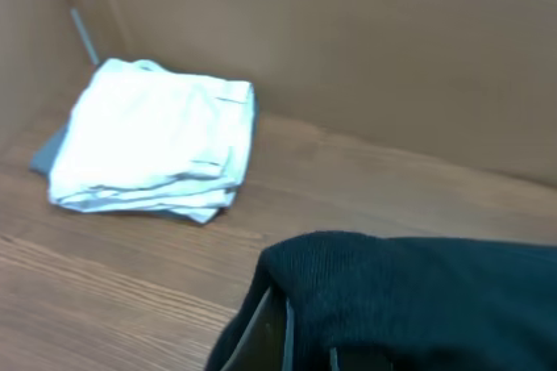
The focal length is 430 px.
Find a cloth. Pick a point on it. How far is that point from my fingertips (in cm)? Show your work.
Where the fingertips would meet: pixel (309, 304), depth: about 9.5 cm
Cloth: pixel (156, 149), depth: about 65.4 cm
Ahead = object depth - fingertip depth = 65.4 - 9.5 = 55.9 cm
Right of the fingertips: about -24.1 cm
Down from the fingertips: about -3.9 cm
Distance = sqrt(ahead^2 + right^2 + down^2) = sqrt(55.9^2 + (-24.1)^2 + (-3.9)^2) = 61.0 cm
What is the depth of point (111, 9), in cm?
73.7
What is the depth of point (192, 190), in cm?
64.0
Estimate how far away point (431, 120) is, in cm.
73.4
